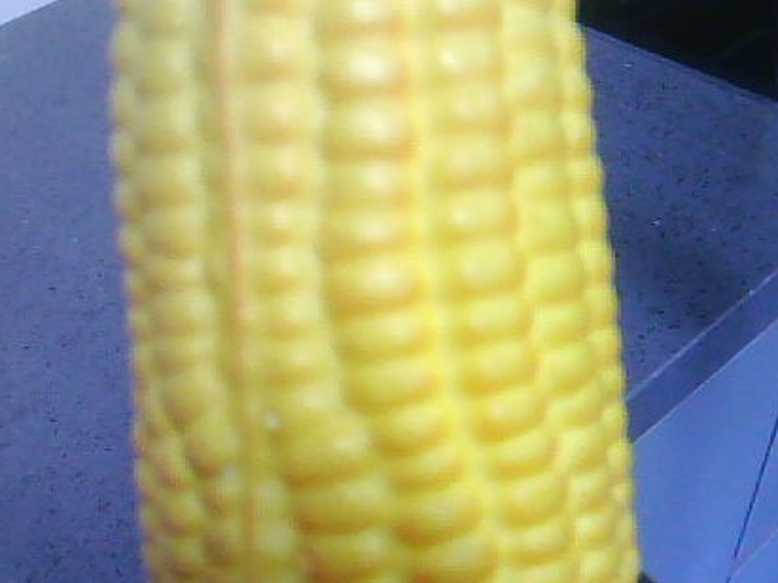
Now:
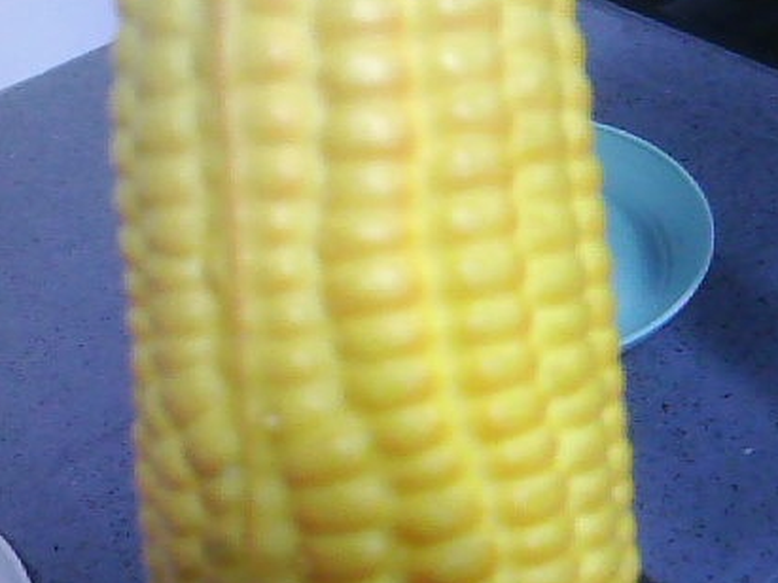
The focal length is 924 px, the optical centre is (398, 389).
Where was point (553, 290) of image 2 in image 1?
moved
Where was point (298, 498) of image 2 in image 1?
moved
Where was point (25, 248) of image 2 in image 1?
[119, 303]
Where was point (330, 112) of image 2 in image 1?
moved
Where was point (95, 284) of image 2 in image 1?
hidden
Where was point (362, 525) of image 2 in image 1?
moved
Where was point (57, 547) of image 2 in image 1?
out of view
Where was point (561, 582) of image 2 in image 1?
moved
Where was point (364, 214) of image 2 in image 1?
moved
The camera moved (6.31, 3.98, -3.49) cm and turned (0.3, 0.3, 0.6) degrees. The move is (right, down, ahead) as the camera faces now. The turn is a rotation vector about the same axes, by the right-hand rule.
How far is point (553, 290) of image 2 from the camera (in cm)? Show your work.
In image 1: it moved, so can't triangulate
Depth by eye ~ 8.4 cm
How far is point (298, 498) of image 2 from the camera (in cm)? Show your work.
In image 1: it moved, so can't triangulate
Depth by eye ~ 8.3 cm
